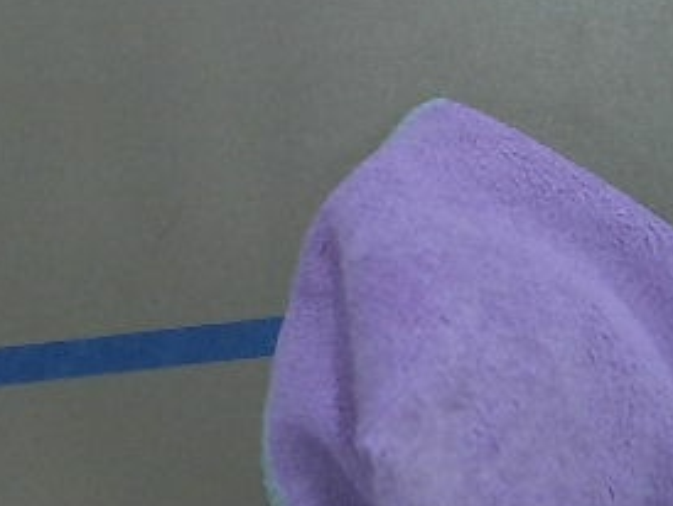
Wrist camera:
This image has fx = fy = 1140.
* **d(point x=268, y=278, point x=490, y=256) (inches):** 3.1
* **d(point x=84, y=246, point x=136, y=28) (inches):** 2.6
* **point x=615, y=354 depth (from camera) (inches):** 9.9
* **relative depth point x=526, y=106 wrt point x=490, y=256 (inches):** 2.5
* **point x=526, y=106 to point x=637, y=190 straight line (inches):** 1.5
* **distance from camera to point x=84, y=246 (inches):** 12.4
